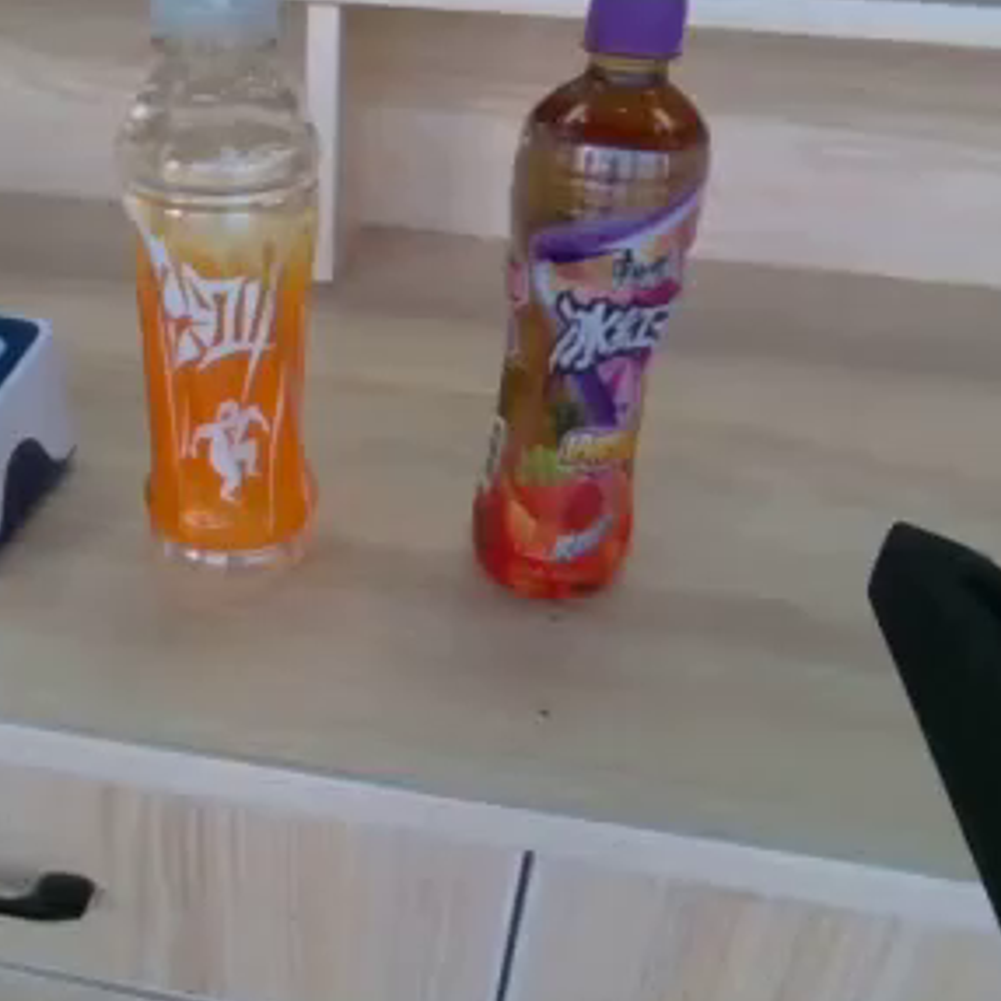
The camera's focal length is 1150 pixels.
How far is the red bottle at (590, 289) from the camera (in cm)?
37.6
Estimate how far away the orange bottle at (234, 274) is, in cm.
39.4
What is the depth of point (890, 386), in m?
0.601
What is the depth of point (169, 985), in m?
0.492
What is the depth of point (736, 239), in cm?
71.8
